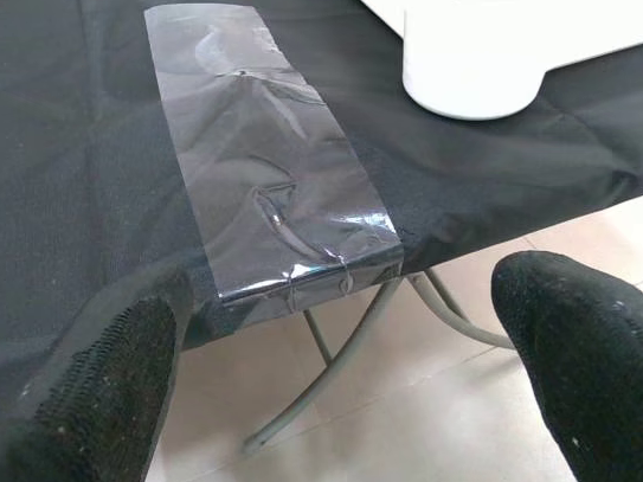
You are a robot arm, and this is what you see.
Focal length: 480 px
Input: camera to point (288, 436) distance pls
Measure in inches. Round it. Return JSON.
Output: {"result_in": 31}
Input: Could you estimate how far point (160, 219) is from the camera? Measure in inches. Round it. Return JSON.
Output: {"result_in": 8}
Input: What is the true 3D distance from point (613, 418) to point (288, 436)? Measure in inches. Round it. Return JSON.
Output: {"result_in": 31}
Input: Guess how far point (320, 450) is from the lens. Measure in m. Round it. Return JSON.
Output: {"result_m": 0.77}
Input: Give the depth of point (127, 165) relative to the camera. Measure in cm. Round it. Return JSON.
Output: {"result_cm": 24}
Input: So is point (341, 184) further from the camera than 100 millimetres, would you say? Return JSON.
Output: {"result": true}
